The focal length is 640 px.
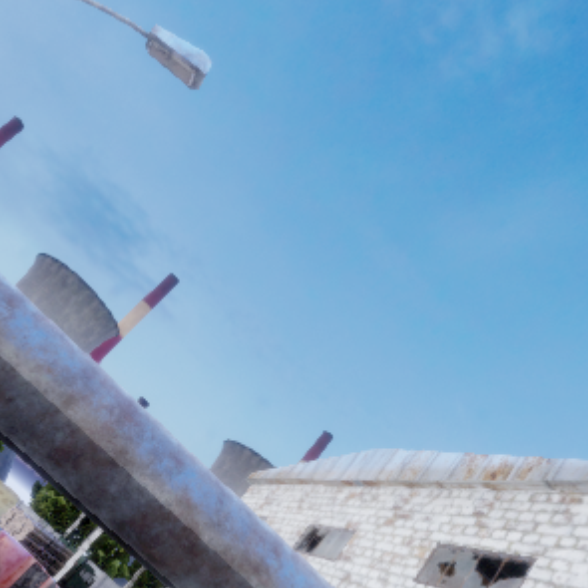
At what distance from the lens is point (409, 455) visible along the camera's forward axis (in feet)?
56.5

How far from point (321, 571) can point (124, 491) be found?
14.7 metres

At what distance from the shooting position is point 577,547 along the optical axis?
10.5m

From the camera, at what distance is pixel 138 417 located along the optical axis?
3.18 meters

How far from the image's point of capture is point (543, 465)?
41.3 feet

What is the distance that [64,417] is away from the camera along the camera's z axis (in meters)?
2.97

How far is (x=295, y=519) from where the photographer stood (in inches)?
793

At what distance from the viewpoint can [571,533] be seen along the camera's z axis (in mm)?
10921

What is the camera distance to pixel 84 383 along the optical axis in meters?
3.08

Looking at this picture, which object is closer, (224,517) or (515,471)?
(224,517)

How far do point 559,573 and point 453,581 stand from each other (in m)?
10.1

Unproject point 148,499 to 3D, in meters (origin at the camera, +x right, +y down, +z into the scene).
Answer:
(-0.73, 1.04, 3.03)

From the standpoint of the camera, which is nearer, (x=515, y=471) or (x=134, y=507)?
(x=134, y=507)

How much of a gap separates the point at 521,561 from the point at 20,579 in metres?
17.7

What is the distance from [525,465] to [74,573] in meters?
40.0

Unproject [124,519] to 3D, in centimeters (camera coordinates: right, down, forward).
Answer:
(-85, 115, 303)

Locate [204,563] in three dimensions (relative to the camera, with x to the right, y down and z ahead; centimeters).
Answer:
(-46, 139, 306)

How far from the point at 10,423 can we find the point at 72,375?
0.37m

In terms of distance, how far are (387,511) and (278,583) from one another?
45.8 feet

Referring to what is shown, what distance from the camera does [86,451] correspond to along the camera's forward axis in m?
2.98
